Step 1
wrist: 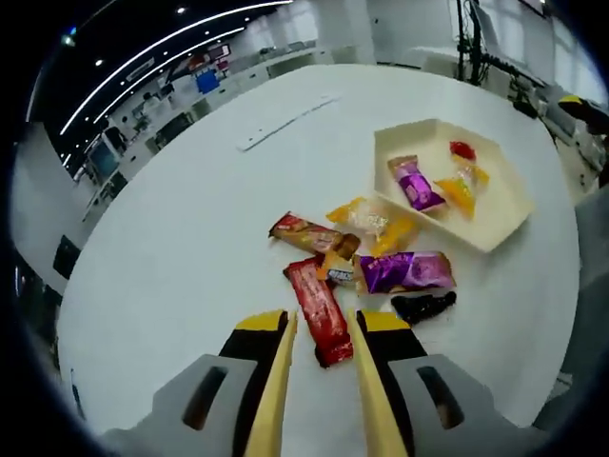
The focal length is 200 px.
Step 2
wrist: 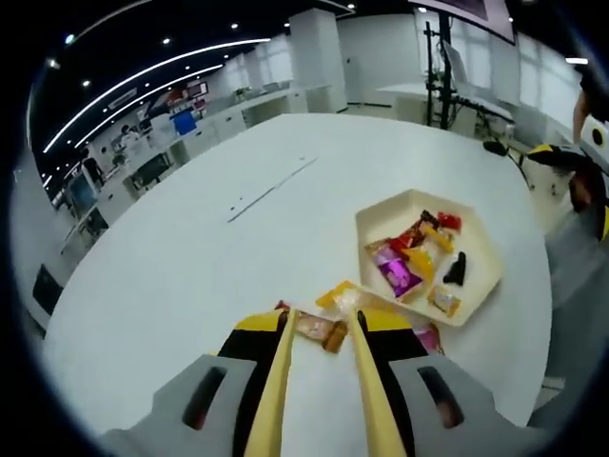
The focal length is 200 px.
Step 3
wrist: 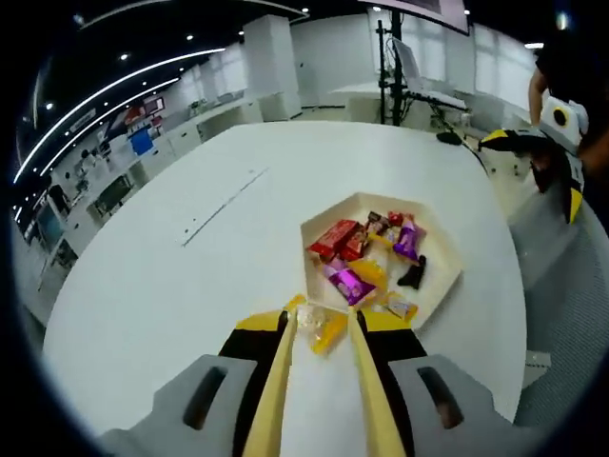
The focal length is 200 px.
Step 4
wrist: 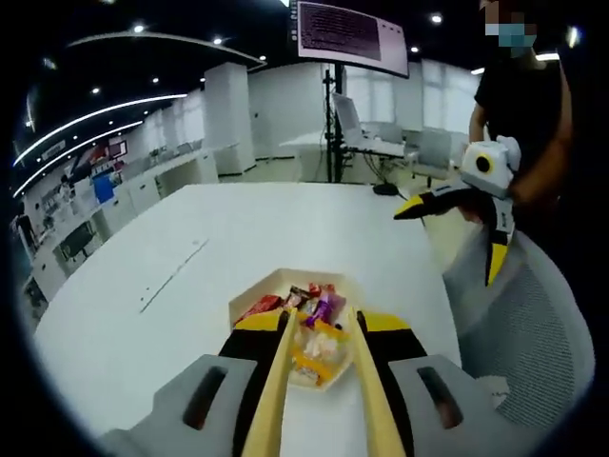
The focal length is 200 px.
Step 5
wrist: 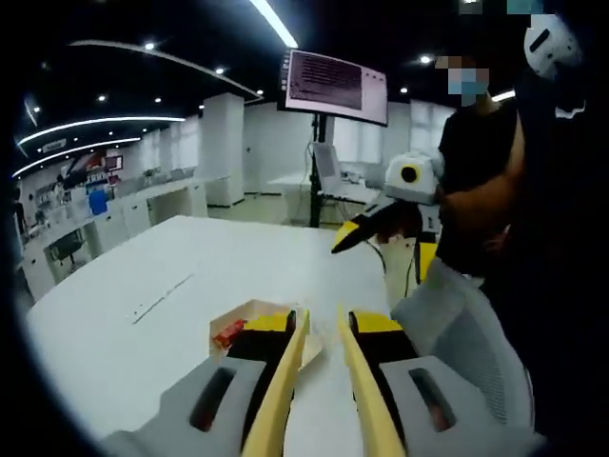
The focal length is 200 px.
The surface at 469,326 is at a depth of 22.6 centimeters.
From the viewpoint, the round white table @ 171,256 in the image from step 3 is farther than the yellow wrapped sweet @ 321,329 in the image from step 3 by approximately 12.1 centimeters.
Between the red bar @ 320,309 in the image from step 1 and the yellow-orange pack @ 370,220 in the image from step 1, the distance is 8.6 centimeters.
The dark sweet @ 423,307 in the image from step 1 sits 12.9 centimeters from the camera.
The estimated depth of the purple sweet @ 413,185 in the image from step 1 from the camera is 18.4 centimeters.
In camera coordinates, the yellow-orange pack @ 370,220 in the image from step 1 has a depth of 17.1 centimeters.
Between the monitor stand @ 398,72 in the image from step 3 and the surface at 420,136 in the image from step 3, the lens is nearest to the surface at 420,136 in the image from step 3.
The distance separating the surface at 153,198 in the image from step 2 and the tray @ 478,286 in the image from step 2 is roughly 90.9 centimeters.
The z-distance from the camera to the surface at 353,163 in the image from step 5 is 452.2 centimeters.
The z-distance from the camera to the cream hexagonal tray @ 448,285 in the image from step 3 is 18.5 centimeters.
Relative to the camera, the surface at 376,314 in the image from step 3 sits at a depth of 9.3 centimeters.
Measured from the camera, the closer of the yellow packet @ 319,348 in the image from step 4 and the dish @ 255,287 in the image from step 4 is the yellow packet.
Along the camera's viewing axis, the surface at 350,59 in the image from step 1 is 300.8 centimeters out.
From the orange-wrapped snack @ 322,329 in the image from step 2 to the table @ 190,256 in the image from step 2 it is 27.1 centimeters.
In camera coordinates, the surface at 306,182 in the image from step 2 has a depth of 42.2 centimeters.
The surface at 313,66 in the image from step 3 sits 362.5 centimeters from the camera.
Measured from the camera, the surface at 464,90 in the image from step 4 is 299.0 centimeters away.
